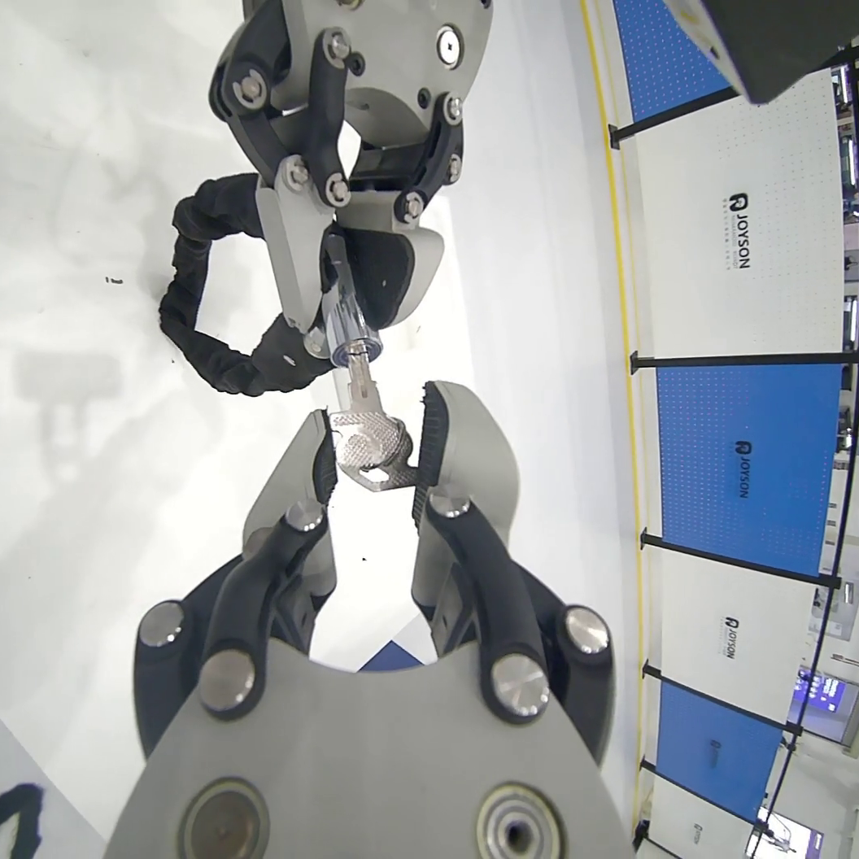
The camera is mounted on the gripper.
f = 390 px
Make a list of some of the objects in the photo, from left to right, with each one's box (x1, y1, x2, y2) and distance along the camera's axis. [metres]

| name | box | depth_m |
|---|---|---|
| blue partition panel | [360, 641, 422, 672] | 0.594 |
| blue partition panel | [614, 0, 729, 121] | 2.085 |
| white partition panel | [634, 71, 844, 356] | 2.169 |
| white partition panel | [651, 550, 814, 723] | 2.851 |
| blue partition panel | [656, 365, 841, 576] | 2.572 |
| blue partition panel | [656, 682, 782, 822] | 3.128 |

